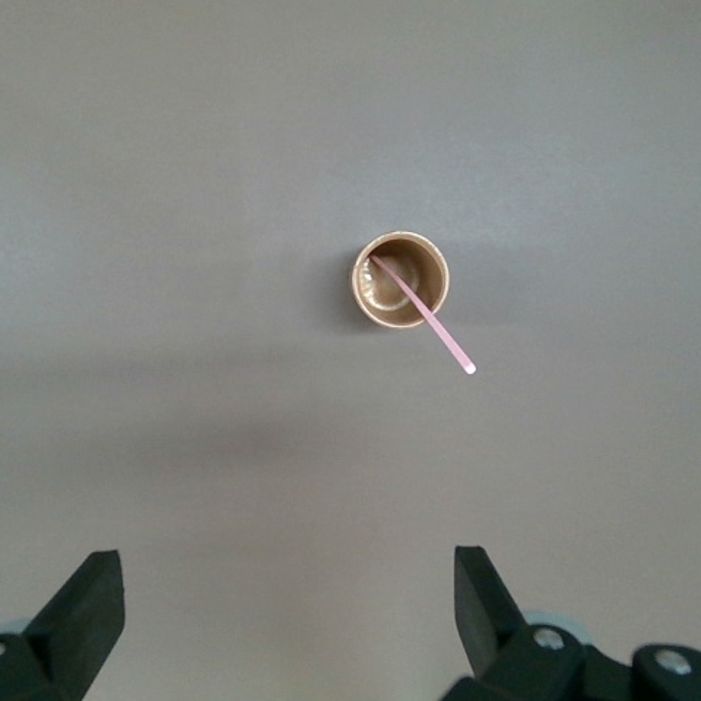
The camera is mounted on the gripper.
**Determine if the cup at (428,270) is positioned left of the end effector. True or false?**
False

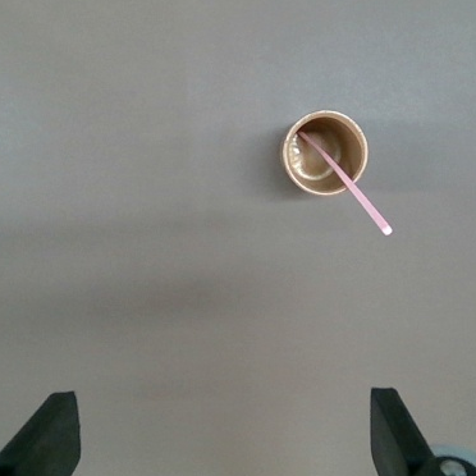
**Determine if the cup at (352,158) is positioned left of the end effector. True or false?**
False

